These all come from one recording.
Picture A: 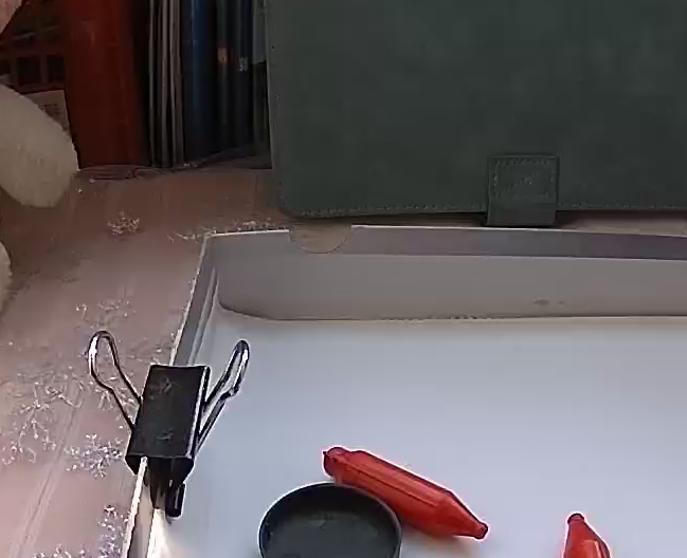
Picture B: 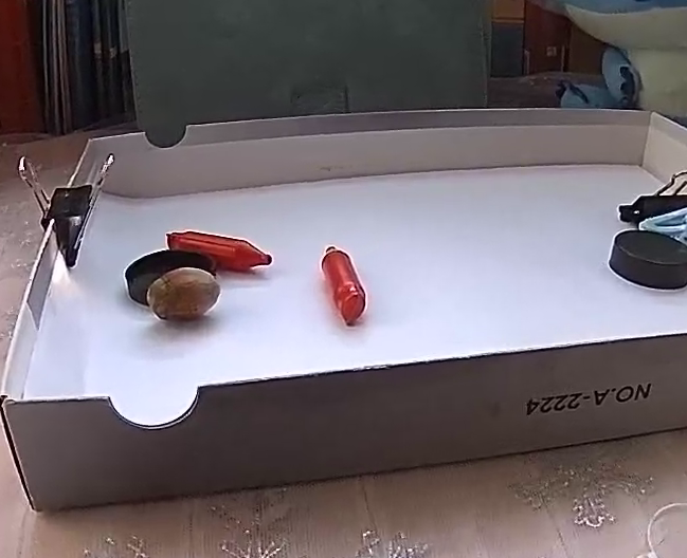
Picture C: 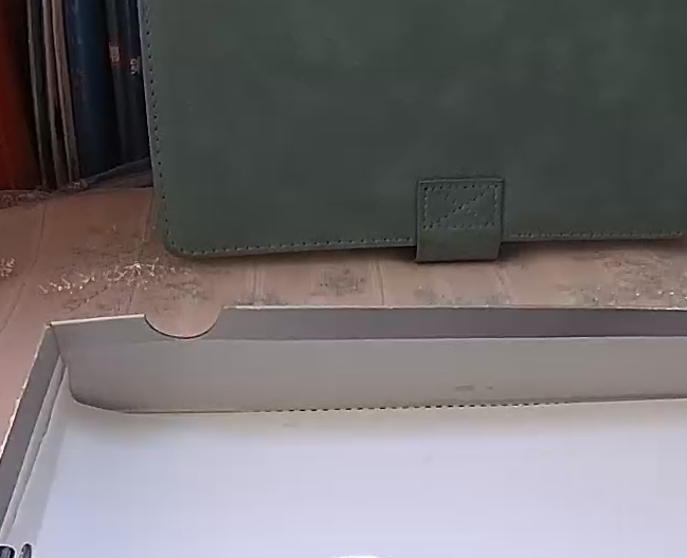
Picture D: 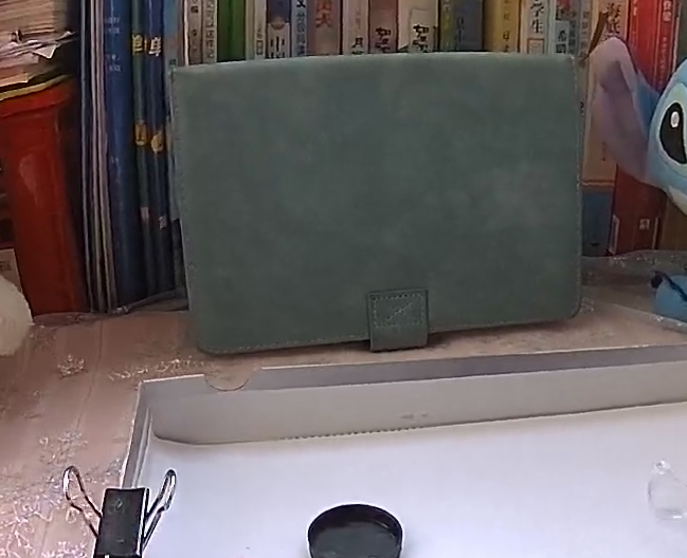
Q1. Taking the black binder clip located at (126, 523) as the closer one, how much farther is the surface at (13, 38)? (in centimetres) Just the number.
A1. 13

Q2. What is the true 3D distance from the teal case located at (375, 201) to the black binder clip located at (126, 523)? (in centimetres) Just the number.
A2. 22

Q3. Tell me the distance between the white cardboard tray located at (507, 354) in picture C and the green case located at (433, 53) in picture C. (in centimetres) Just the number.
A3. 11

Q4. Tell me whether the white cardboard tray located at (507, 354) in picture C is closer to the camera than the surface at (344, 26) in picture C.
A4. Yes

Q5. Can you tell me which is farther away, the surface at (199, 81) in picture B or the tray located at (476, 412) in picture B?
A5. surface at (199, 81) in picture B

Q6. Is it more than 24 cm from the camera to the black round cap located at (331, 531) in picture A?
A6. No

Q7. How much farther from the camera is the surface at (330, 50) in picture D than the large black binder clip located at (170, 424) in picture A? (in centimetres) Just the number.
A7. 28

